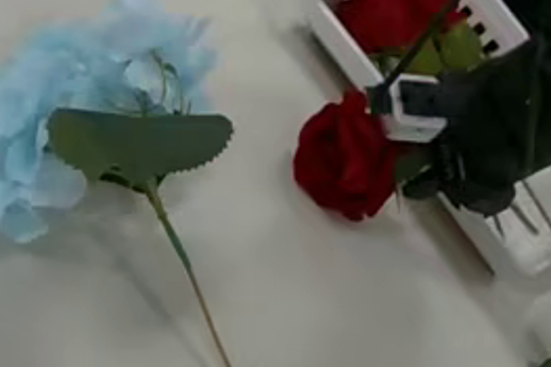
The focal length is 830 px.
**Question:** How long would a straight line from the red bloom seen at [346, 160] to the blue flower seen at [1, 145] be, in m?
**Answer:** 0.272

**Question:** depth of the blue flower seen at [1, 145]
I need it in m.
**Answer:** 0.382

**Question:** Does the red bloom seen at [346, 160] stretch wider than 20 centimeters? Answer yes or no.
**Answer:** No

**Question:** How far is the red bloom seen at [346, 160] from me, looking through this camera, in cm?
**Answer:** 60.3

